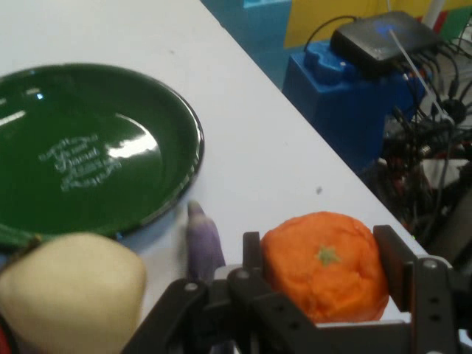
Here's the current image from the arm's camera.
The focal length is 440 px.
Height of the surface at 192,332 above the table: 17.2cm
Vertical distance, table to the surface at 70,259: 6.2cm
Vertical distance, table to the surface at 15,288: 5.5cm
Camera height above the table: 29.6cm
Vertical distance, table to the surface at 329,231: 16.1cm
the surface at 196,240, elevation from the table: 3.3cm
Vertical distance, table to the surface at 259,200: 0.0cm
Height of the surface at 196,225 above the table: 3.2cm
